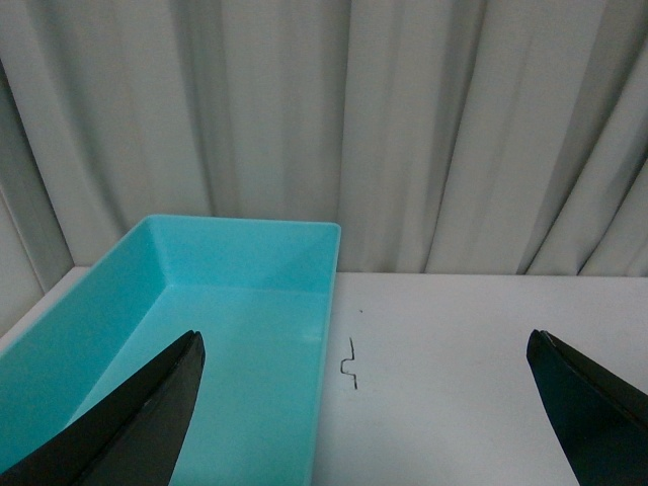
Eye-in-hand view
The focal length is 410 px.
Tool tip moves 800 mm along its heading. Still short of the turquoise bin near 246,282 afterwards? no
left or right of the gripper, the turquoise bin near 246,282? left
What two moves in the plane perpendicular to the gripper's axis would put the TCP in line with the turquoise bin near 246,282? 109 mm to the left, then 233 mm down
